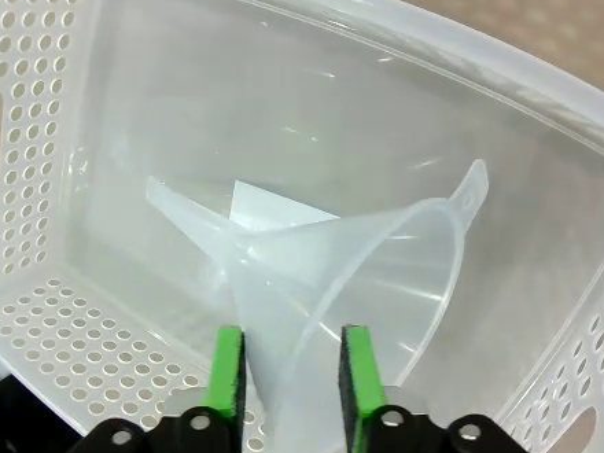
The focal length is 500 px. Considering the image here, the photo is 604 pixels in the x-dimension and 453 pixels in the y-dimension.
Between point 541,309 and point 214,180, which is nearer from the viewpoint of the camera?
point 541,309

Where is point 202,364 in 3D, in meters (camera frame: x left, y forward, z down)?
(0.055, 0.264, 0.076)

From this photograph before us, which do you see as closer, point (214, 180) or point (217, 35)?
point (217, 35)

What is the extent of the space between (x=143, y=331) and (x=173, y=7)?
6.97 inches

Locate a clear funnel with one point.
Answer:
(371, 282)

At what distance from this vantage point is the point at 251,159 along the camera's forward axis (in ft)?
0.702

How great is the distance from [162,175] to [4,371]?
150.1 centimetres

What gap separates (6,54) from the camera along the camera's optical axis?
0.192 meters

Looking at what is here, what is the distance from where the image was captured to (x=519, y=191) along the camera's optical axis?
172mm

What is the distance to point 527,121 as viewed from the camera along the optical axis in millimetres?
163

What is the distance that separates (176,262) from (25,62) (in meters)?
0.127

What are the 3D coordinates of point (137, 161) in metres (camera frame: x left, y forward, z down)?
(0.083, 0.241, -0.033)

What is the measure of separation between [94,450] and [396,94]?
15.4 centimetres

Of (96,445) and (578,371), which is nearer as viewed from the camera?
(96,445)

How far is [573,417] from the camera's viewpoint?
0.146 metres

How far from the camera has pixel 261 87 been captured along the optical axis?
7.92 inches

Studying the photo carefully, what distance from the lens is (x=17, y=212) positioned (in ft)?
0.798

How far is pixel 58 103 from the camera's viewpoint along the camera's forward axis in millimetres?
236
